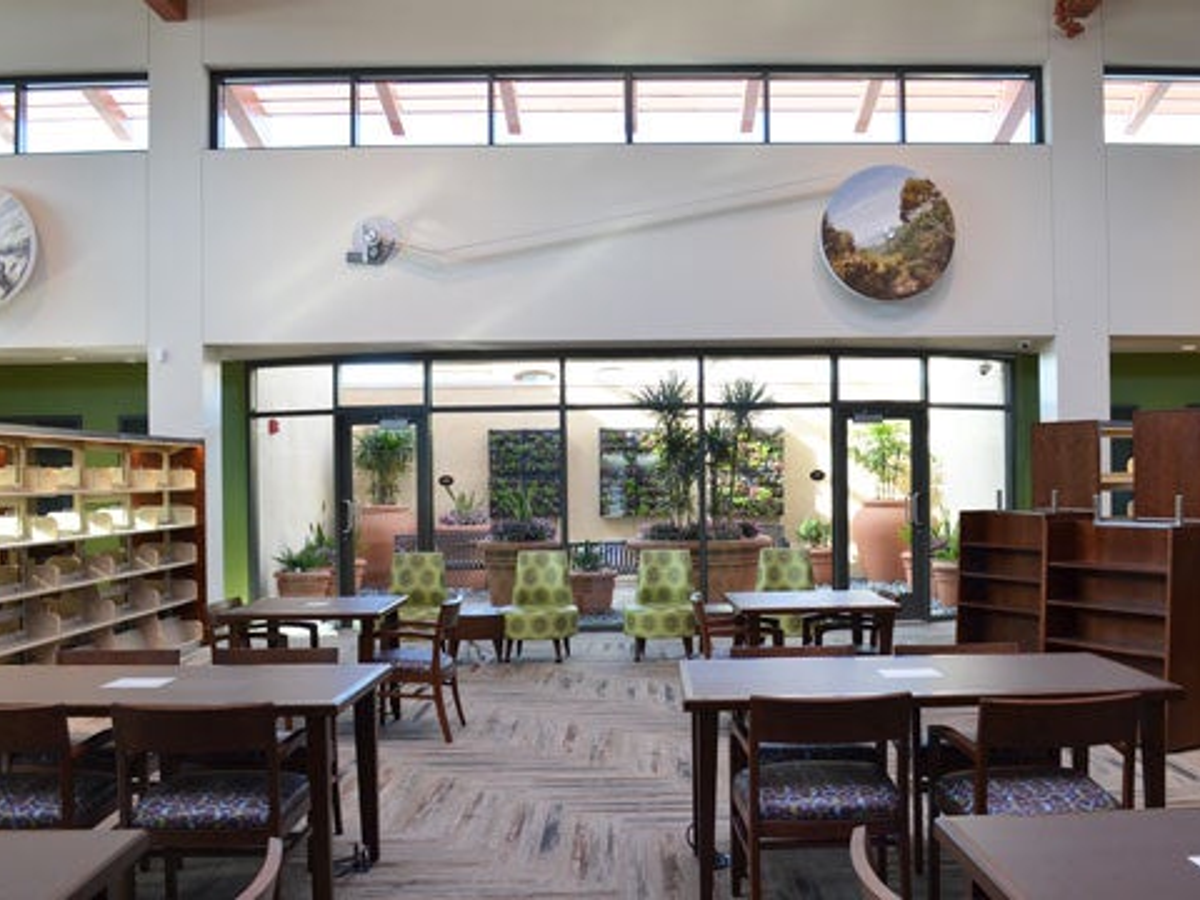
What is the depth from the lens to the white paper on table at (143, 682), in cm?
362.9
